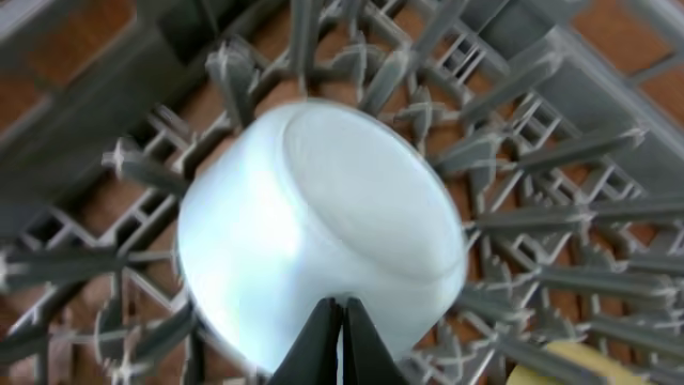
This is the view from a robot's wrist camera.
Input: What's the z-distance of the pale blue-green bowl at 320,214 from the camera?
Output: 107 millimeters
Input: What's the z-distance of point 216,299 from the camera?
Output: 110 millimeters
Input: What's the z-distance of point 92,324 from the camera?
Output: 193 millimeters
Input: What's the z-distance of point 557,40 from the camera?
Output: 205 millimeters
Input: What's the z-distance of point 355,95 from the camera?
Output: 236 millimeters
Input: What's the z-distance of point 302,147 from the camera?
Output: 119 millimeters
